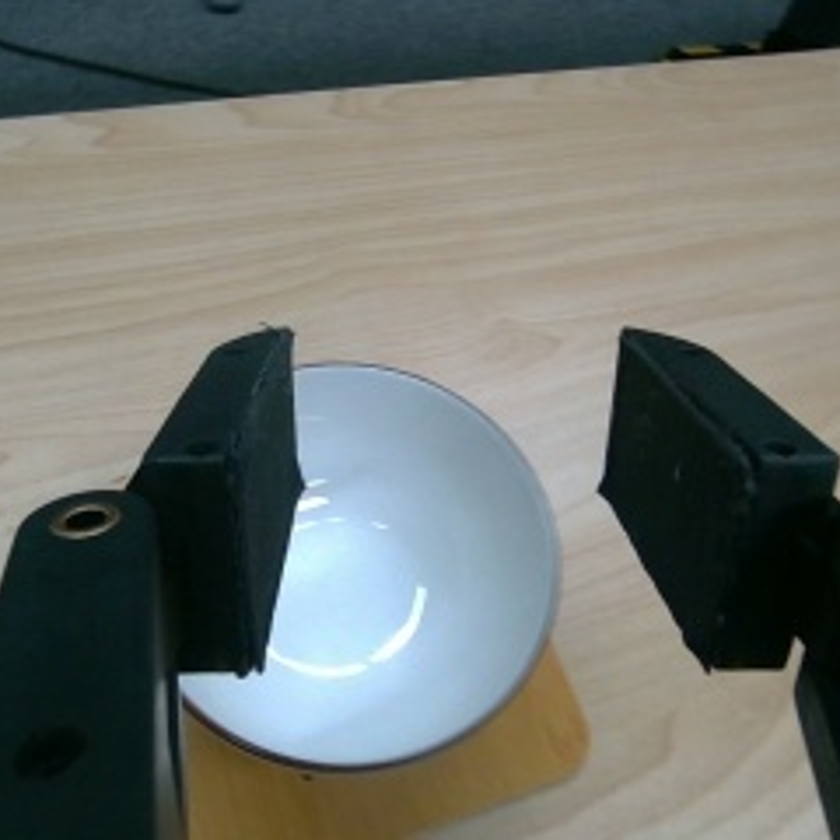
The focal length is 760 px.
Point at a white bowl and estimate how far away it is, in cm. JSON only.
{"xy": [421, 558], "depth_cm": 23.1}
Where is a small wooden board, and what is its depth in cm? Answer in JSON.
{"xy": [257, 796], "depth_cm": 23.1}
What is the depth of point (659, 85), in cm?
46.3
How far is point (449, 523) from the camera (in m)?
0.228
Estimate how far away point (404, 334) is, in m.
0.334
